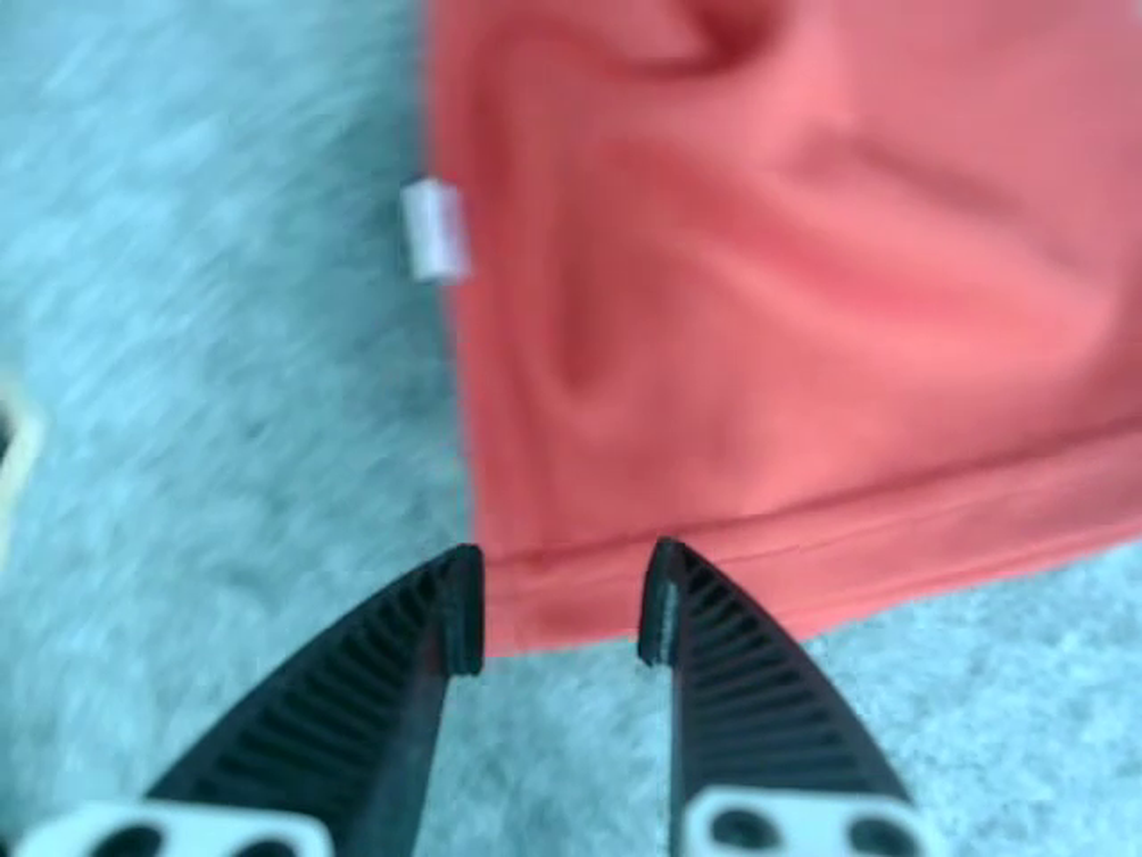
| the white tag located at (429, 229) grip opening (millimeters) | 11 |
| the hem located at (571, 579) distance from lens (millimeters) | 147 |
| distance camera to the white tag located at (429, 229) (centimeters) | 15.0 |
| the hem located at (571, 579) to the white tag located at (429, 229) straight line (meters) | 0.070 |
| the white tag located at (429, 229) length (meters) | 0.020 |
